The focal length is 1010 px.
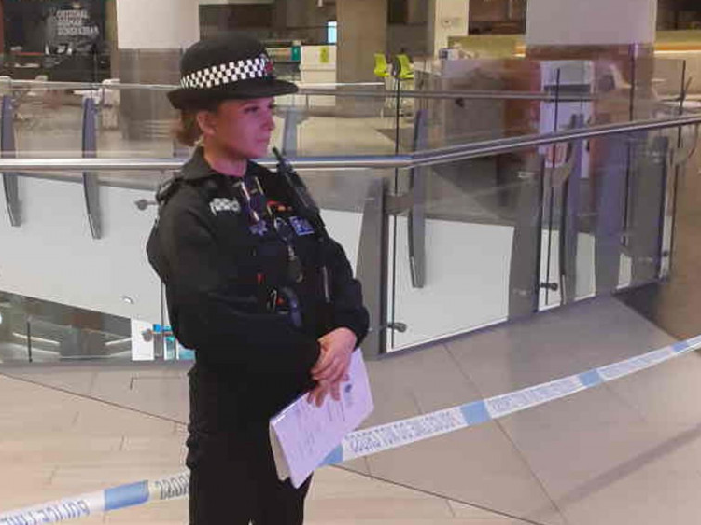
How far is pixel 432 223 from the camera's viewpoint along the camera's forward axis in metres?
4.89

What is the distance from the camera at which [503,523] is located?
9.58ft

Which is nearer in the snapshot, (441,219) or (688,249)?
(441,219)

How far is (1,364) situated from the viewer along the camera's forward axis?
437 cm

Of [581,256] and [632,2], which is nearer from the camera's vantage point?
[581,256]

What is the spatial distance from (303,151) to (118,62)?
268 inches

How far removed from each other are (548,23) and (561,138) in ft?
12.9

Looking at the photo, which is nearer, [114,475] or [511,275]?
[114,475]

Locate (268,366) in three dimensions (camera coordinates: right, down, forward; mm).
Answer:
(-144, 182, 1773)

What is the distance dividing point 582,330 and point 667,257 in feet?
4.75

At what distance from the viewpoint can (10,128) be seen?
8505 millimetres

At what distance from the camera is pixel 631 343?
4726mm

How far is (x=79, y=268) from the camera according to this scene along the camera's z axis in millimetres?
5996

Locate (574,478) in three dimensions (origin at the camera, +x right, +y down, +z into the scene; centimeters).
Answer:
(72, 69, 322)

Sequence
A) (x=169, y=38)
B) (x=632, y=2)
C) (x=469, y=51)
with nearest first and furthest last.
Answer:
(x=632, y=2), (x=169, y=38), (x=469, y=51)

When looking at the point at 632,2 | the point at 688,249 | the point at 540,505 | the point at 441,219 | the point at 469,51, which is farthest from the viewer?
the point at 469,51

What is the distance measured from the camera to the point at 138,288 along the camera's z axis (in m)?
5.38

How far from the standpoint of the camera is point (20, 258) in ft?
19.2

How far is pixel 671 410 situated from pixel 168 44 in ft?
31.6

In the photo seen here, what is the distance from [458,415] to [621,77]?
5.49 m

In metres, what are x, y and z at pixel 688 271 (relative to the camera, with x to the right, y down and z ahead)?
(2.08, 0.06, 6.15)

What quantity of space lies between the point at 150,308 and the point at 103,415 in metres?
1.64

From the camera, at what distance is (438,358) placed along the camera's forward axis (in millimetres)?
4464
